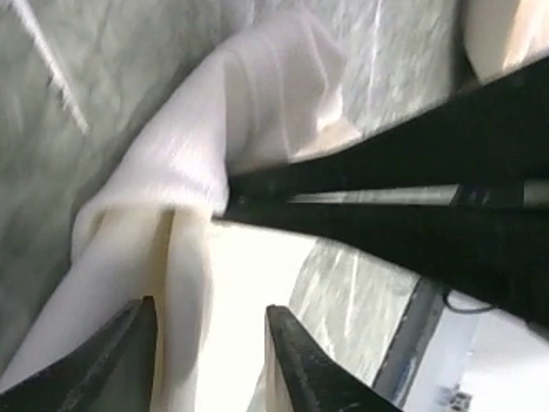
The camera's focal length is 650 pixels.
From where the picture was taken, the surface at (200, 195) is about 14.6 cm away.
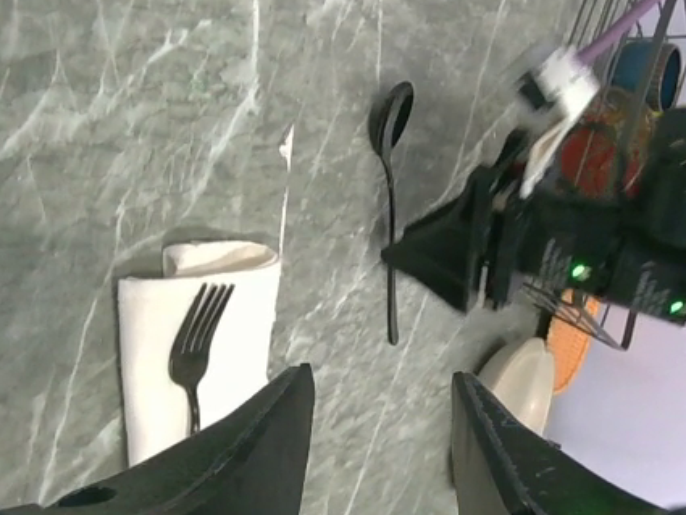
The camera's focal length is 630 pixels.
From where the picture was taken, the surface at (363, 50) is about 42.3 cm away.
